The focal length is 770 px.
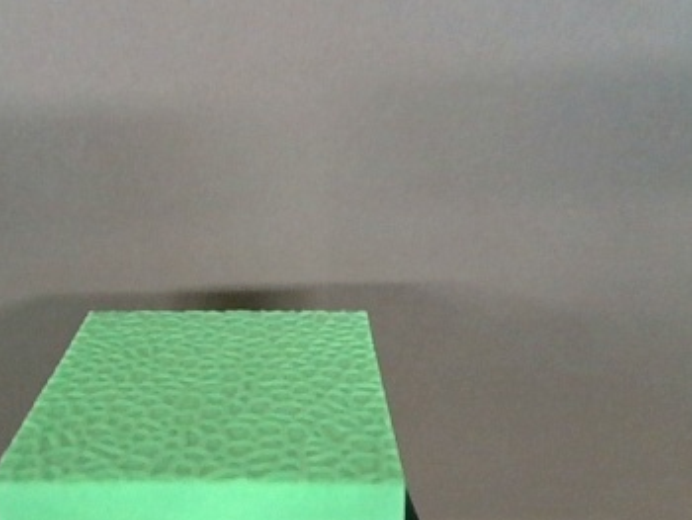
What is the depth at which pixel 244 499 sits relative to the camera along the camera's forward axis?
0.108 metres

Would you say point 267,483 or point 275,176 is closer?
point 267,483

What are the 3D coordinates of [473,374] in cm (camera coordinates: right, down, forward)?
(3.4, 3.1, 21.4)

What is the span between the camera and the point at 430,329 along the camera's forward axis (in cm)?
20.9

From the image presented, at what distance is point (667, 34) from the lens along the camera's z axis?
0.616 ft

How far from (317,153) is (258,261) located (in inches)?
1.26

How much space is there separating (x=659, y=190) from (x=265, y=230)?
101 mm

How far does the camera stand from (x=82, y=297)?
194 mm

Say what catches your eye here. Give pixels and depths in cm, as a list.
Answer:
- green block (200, 505): 10.8 cm

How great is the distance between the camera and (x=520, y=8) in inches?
7.16

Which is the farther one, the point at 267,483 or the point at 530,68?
the point at 530,68

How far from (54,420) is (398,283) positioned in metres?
0.104

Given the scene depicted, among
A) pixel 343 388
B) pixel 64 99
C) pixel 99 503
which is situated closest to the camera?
pixel 99 503

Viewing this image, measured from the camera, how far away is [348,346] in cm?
15.1

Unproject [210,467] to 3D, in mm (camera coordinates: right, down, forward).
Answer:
(-20, 30, 110)

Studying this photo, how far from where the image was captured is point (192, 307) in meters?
0.198

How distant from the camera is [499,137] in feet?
0.630

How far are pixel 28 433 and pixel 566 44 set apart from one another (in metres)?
0.146
